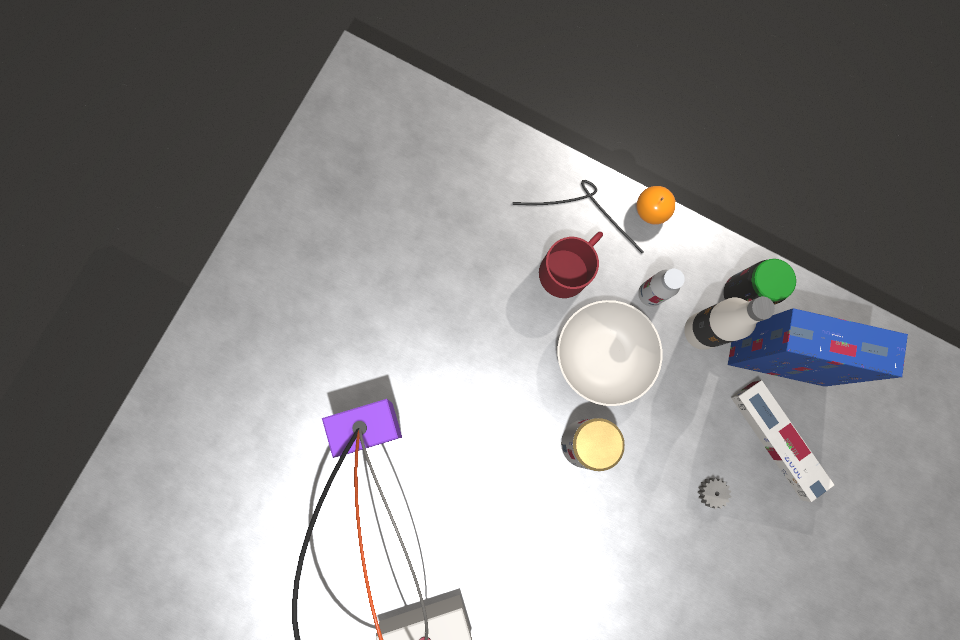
Of the spot at (388, 431) and the mug near (569, 266), which one is farther from the camera?

The mug near (569, 266)

Can you tell how far the bottle near (661, 287) is from the camera? No need to be exact.

1149mm

At what distance from the camera does the gear near (714, 493) appear? No need to be exact.

1186mm

Find the distance between the jar near (762, 282) and the camera. No need to be exact.

1134mm

Is the separation between the spot at (419, 614) and the camera under 700mm? Reply YES or NO.

NO

Find the depth of the spot at (826, 481). No need to be exact.

1188mm

Find the depth of the spot at (887, 338). No need to be exact.

1043mm

